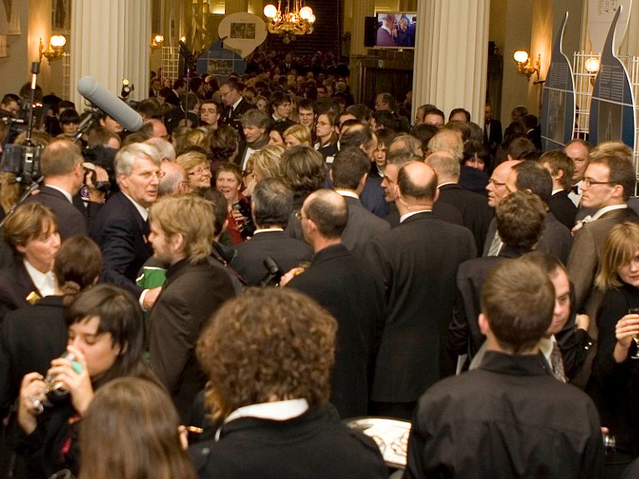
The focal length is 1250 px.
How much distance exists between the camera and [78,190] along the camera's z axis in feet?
21.1

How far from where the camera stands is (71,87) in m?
15.0

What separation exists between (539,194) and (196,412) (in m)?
3.33

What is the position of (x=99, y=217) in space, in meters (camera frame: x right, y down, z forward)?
(-1.07, -0.10, 6.05)

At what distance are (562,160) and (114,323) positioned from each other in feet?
15.3

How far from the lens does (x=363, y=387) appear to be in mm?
5288

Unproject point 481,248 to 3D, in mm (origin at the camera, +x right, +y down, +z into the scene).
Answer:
(998, 59, 7784)

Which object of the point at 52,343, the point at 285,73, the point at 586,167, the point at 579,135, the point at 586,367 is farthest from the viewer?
the point at 285,73

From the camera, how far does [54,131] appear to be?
33.9 ft

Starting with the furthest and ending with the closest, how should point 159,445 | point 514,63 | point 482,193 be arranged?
1. point 514,63
2. point 482,193
3. point 159,445

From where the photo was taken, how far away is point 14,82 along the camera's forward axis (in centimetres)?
1899

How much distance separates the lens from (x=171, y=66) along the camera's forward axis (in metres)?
29.7

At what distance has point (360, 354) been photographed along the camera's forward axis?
17.0 ft

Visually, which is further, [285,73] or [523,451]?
[285,73]

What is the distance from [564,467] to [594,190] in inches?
123

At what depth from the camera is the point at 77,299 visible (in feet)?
11.6

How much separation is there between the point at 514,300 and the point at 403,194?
8.37 ft

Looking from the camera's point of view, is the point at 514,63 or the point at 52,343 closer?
the point at 52,343

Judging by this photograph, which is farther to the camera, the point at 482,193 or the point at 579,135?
the point at 579,135

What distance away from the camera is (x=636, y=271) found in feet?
16.2

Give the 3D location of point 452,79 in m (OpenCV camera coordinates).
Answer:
(1.35, -1.62, 12.88)

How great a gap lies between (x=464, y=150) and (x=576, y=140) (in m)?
0.87

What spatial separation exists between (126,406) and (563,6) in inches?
711
